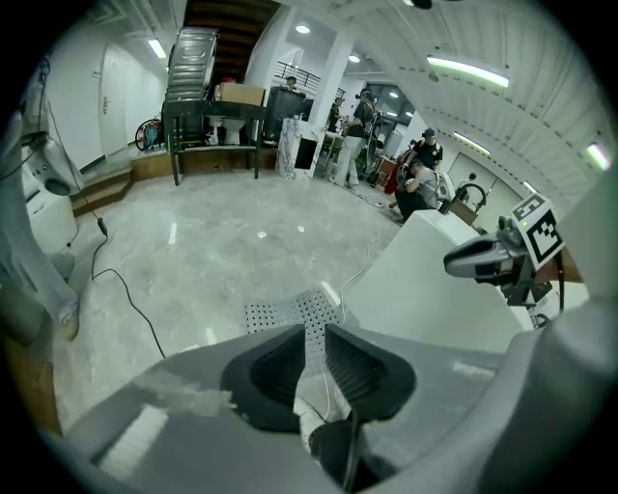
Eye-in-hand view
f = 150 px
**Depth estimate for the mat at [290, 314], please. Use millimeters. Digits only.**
620

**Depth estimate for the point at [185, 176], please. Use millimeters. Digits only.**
1361

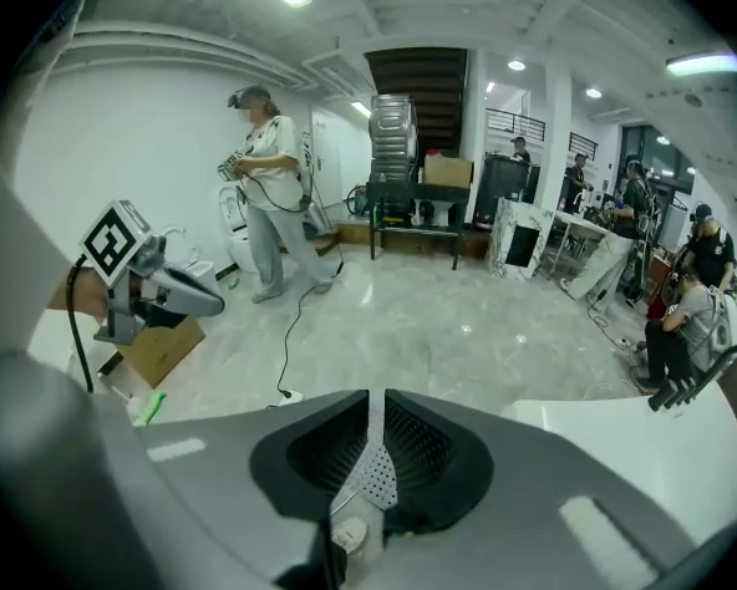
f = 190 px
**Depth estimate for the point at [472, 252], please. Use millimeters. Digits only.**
2166

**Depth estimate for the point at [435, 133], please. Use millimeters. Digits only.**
2714

